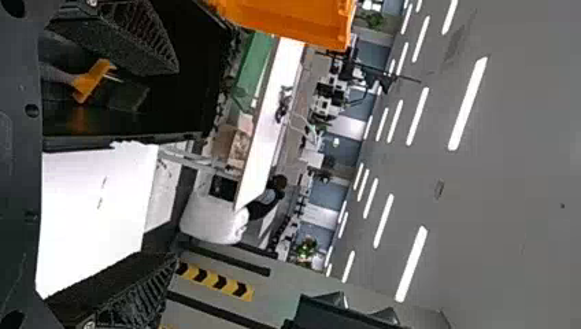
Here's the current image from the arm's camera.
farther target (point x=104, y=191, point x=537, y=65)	Point x=537, y=65.
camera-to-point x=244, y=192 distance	1.47 metres.
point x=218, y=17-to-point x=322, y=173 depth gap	11.27 metres.
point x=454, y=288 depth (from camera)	3.00 metres.
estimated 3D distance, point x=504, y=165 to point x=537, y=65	1.00 metres.
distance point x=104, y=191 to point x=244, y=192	0.98 metres.
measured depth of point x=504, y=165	2.80 metres.
